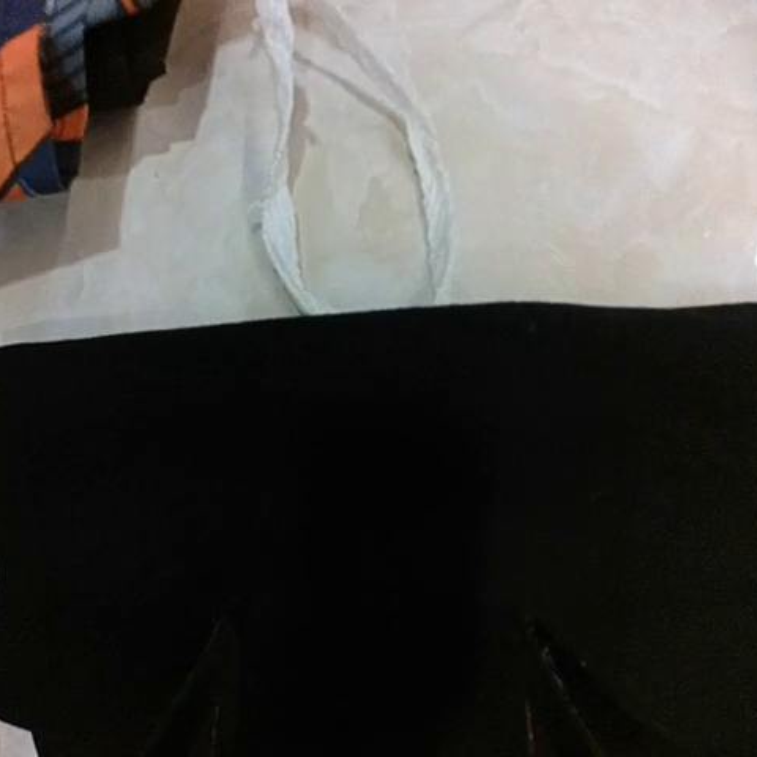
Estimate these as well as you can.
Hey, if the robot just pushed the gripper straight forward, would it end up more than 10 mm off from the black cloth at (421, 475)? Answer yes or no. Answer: yes
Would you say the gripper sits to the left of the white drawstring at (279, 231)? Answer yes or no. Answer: no
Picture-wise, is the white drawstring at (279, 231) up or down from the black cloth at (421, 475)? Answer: up
